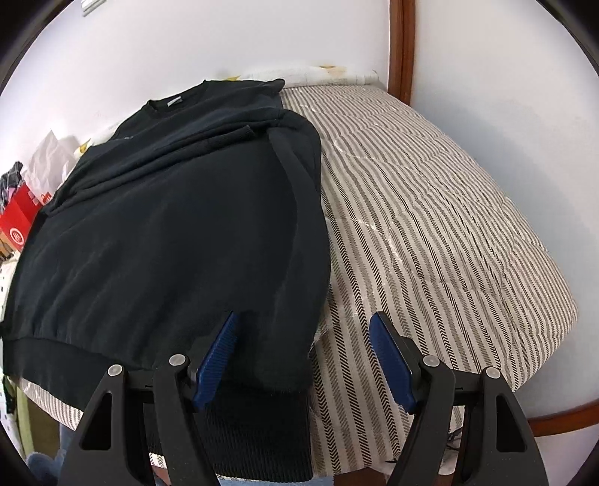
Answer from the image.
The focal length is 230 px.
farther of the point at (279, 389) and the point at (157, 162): The point at (157, 162).
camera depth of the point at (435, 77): 36.4 cm.
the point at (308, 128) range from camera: 23.7 cm.
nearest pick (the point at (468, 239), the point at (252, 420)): The point at (252, 420).
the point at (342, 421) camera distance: 9.7 cm.
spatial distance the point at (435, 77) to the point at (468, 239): 48.2 cm.
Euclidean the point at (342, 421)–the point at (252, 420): 4.6 cm.
